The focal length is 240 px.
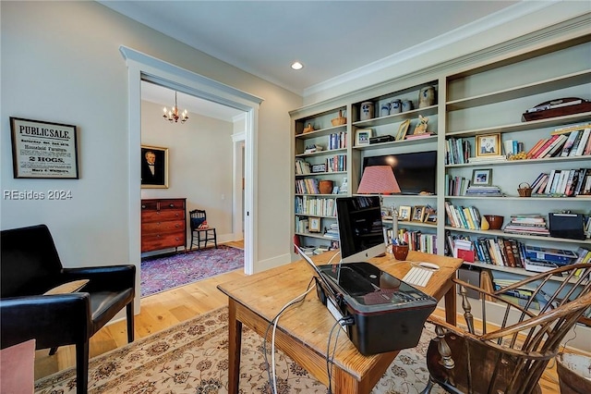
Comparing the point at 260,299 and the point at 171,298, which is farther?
the point at 171,298

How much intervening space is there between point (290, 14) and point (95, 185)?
2234 mm

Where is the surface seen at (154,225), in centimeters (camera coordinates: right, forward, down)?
(-232, 395, 46)

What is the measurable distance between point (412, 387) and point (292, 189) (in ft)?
8.91

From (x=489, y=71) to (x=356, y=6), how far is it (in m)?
1.37

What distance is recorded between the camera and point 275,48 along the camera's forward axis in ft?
8.72

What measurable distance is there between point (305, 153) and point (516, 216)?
97.6 inches

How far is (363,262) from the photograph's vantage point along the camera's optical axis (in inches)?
51.1

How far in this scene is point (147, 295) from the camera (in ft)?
8.66

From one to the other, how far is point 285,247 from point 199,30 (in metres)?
2.86

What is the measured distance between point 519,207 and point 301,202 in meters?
2.47

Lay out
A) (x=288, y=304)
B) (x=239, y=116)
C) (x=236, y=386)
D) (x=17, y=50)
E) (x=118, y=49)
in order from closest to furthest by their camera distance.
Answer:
1. (x=288, y=304)
2. (x=236, y=386)
3. (x=17, y=50)
4. (x=118, y=49)
5. (x=239, y=116)

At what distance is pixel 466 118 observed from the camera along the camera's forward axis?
237 cm

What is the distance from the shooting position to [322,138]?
3.66 metres

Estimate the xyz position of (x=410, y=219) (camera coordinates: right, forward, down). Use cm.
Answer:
(128, 266, 25)

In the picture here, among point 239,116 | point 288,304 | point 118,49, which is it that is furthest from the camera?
point 239,116

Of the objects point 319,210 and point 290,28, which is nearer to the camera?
point 290,28

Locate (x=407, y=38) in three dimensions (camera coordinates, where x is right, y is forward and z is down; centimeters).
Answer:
(117, 249, -165)

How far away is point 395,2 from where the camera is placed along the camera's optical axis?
2004 mm

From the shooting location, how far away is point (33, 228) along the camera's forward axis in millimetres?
1589

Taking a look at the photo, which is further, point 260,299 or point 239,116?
point 239,116

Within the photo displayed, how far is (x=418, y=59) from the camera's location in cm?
267

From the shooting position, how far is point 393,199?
287cm
